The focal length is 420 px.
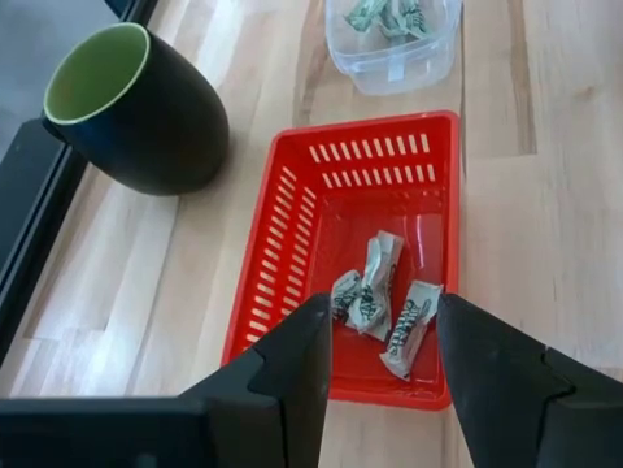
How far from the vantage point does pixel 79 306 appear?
349mm

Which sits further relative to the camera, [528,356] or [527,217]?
[527,217]

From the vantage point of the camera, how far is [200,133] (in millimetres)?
308

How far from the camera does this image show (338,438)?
226mm

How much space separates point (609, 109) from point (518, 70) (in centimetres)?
6.6

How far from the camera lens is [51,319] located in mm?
355

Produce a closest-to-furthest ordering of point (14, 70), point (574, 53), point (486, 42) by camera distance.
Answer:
point (574, 53) < point (486, 42) < point (14, 70)

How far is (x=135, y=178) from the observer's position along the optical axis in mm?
307

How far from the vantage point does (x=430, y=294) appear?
0.23 metres

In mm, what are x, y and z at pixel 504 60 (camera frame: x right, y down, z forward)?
(138, -125, 291)

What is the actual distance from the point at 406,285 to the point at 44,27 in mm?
3192

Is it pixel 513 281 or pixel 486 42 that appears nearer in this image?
pixel 513 281

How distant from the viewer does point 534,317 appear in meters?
0.21

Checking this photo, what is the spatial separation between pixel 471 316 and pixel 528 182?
192 mm

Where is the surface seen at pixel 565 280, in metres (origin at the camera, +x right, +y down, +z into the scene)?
(0.136, 0.025, 0.214)

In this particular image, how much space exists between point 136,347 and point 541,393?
0.988ft

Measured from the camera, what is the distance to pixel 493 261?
233 millimetres

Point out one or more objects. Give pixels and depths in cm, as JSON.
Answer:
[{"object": "red basket", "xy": [297, 221], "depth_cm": 27.1}]
